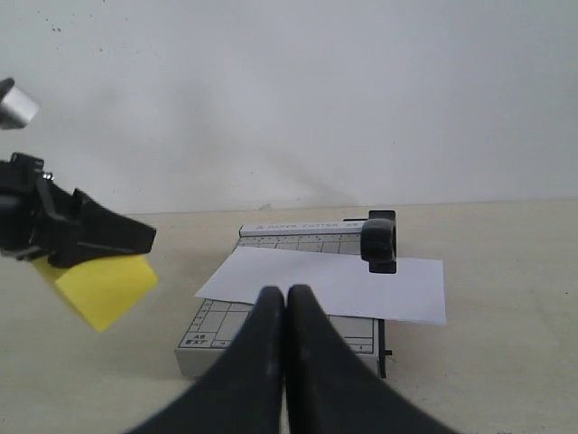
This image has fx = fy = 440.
In this image, the depth of the surface at (x=187, y=360) is roughly 0.40 meters.
Measured point to point, the surface at (x=302, y=155) and the surface at (x=187, y=360) are 0.37 meters apart.
The surface at (x=302, y=155) sits 0.69 meters from the camera.
The photo places the surface at (x=378, y=130) at a depth of 0.65 meters.
distance from the surface at (x=102, y=378) to the surface at (x=377, y=44) is roughly 0.51 meters
Measured from the camera, the closer of the surface at (x=185, y=120) and the surface at (x=377, y=44) is the surface at (x=377, y=44).
The camera is separated from the surface at (x=102, y=378) by 0.43 meters.
From where the picture was taken, the surface at (x=96, y=37) is about 0.67 meters away.
